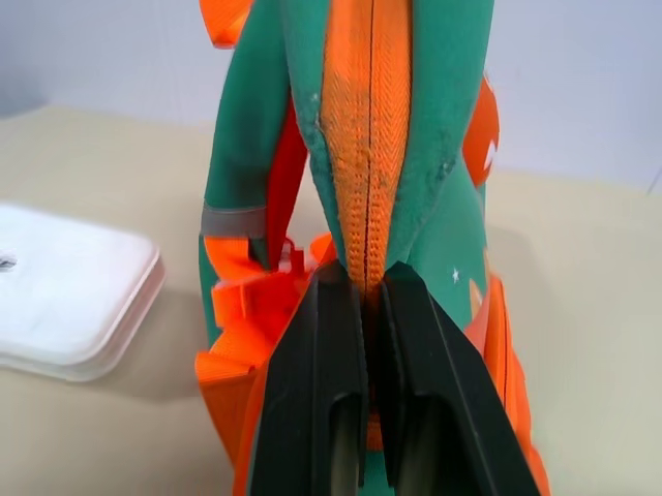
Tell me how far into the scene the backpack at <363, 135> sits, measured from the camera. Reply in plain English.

In this image, the depth of the backpack at <363, 135> is roughly 7.8 centimetres.

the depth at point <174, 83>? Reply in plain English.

The distance between the lens and point <174, 83> is 51.0 centimetres.

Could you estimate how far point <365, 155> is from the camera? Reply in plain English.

Looking through the camera, point <365, 155> is about 7.8 centimetres away.

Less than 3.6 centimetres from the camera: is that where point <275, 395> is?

No.

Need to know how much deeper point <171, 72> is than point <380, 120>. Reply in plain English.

The depth of point <171, 72> exceeds that of point <380, 120> by 42.5 centimetres.

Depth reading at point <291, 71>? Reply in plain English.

The distance from the camera to point <291, 71> is 8.5 centimetres.

